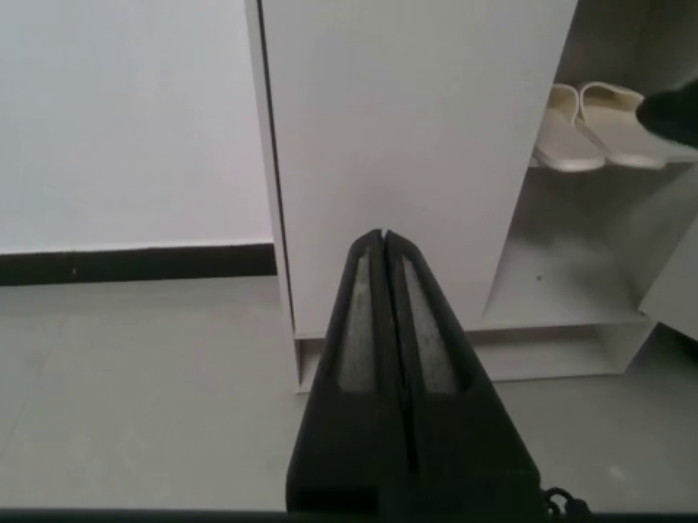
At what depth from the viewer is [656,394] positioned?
0.730 metres

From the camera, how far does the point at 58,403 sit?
70.4cm

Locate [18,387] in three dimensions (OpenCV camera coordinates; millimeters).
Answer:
(-507, 193, 721)

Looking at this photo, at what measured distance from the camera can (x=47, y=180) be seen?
735 millimetres

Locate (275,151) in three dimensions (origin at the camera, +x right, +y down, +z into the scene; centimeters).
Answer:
(-6.4, -9.7, 42.0)

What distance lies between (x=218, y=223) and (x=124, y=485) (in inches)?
16.39

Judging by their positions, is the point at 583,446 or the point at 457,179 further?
the point at 583,446

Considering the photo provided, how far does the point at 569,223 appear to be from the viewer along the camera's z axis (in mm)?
781

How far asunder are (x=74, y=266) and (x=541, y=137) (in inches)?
30.45

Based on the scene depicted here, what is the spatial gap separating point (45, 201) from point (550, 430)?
0.850m

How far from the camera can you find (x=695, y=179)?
1.848 ft

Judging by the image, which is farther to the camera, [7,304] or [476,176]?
[7,304]

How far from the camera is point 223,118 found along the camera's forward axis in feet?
2.266

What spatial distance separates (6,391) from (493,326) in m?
0.727

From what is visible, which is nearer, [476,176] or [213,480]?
[476,176]

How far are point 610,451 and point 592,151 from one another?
42.2 centimetres

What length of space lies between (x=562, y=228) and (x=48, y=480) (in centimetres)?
83.3

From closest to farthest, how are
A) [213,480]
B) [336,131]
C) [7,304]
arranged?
[336,131] → [213,480] → [7,304]

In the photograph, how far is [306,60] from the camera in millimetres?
372

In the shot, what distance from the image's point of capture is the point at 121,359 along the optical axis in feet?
2.475

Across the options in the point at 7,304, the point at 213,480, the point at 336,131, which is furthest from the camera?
the point at 7,304

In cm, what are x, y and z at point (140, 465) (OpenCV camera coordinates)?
(-28.3, 27.7, 63.9)

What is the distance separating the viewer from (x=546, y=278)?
699 millimetres
